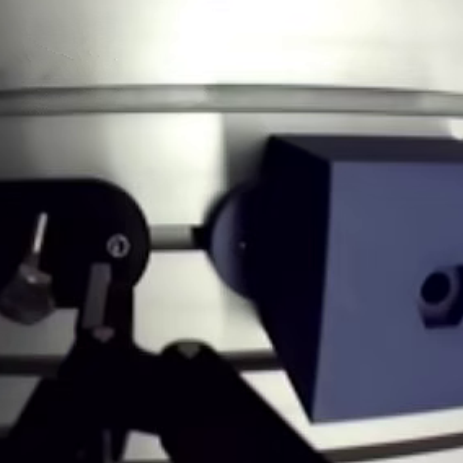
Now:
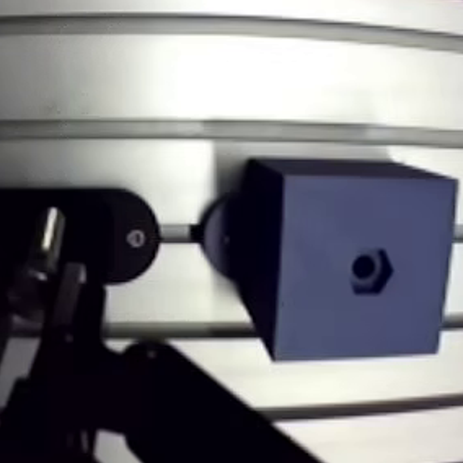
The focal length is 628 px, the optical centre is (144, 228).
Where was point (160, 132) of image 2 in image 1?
[150, 104]
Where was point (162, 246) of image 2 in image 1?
[153, 256]
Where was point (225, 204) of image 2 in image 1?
[239, 198]
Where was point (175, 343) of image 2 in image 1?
hidden
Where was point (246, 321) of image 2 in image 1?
[267, 348]
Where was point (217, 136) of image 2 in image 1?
[226, 107]
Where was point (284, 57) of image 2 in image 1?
[313, 2]
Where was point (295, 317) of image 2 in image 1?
[342, 359]
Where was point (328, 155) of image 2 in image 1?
[373, 131]
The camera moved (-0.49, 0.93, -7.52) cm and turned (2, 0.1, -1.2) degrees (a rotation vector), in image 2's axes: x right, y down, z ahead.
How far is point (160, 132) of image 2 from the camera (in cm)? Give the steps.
Match in image 1: (150, 104)
Lens distortion: small
Corrected for the turn = (150, 104) rotated by (-2, -0.1, 1.2) degrees = (151, 127)
Disparity in x = 151 - 160 = -9 px, too small to triangulate
Depth by eye ≈ 29.7 cm
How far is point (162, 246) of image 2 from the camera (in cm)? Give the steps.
Match in image 1: (153, 256)
Lens distortion: small
Corrected for the turn = (153, 256) rotated by (-2, -0.1, 1.2) degrees = (151, 278)
Disparity in y = 278 - 246 = 32 px
Pixels from centre = 278 - 228 = 50 px
Depth = (focal length × move down - pixels from centre × move ahead) / disparity = (628 × 0.93 - 50 × (-7.52)) / 32 = (584.04 - (-376)) / 32 = 960.04 / 32 = 30.0 cm
